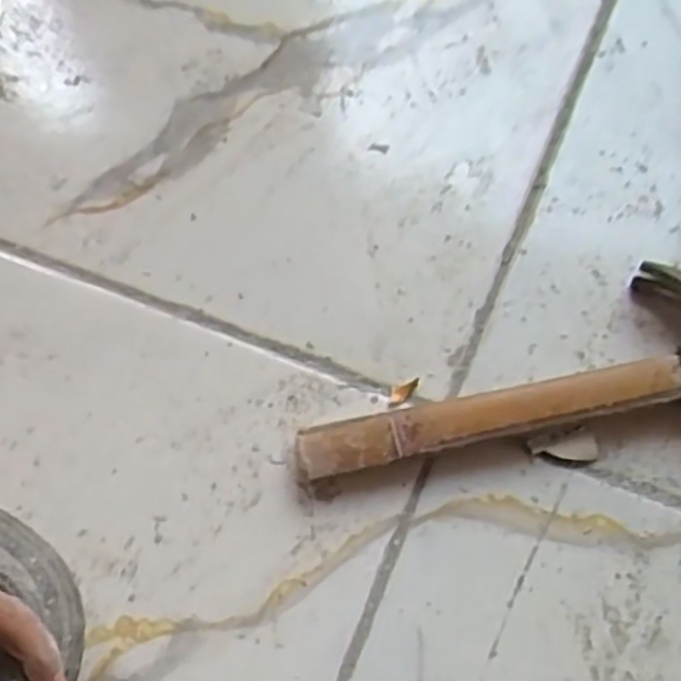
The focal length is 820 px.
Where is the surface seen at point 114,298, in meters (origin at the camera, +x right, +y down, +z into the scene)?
(-0.119, -0.022, 0.430)

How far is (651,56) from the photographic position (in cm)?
47.1

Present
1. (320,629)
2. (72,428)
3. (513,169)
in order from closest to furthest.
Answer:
(320,629)
(72,428)
(513,169)

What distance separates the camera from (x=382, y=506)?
1.246 feet

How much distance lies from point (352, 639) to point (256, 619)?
43mm

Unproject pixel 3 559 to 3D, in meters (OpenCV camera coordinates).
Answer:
(-0.141, 0.091, 0.335)

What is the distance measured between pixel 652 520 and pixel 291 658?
17.4 cm

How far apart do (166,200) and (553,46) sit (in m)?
0.237

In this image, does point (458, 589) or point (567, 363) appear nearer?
point (458, 589)

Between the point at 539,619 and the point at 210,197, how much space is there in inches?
10.66

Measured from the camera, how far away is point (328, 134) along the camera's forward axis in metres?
0.465

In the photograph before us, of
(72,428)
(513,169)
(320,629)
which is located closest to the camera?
(320,629)

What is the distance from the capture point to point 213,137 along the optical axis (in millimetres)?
466

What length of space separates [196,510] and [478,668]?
0.145 metres

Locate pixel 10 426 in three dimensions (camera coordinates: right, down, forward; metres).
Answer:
(-0.163, 0.043, 0.400)

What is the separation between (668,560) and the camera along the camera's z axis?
365mm

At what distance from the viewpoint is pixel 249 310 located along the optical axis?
0.426m

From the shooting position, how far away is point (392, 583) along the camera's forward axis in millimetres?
364

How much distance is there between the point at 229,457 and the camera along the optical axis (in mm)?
390

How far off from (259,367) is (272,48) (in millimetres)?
202

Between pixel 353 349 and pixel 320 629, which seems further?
pixel 353 349

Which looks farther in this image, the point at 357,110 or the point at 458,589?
the point at 357,110

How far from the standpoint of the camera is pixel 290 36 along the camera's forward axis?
491 mm
